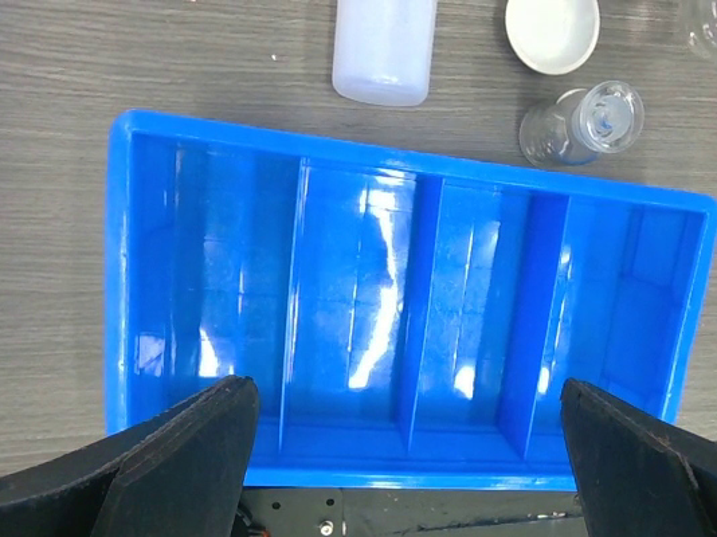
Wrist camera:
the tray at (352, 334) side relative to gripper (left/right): Left.
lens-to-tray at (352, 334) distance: 0.382 meters.
